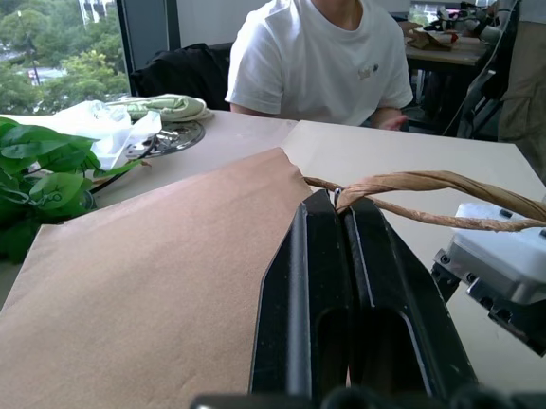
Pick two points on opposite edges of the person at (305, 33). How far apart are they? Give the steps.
Physical size ≈ 39.5 cm
Opposite edges: (240, 27), (404, 44)
Size in the image = √((404 - 240)² + (44 - 27)²) = 165 px
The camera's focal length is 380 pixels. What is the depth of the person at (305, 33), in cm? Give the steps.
Distance from the camera = focal length × physical size / size in the image = 380 × 39.5 / 165 = 91.0 cm
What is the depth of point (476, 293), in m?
0.162
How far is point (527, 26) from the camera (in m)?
1.104
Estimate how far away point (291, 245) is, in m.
0.071
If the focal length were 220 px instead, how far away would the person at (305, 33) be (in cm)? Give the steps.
Distance from the camera = focal length × physical size / size in the image = 220 × 39.5 / 165 = 52.7 cm
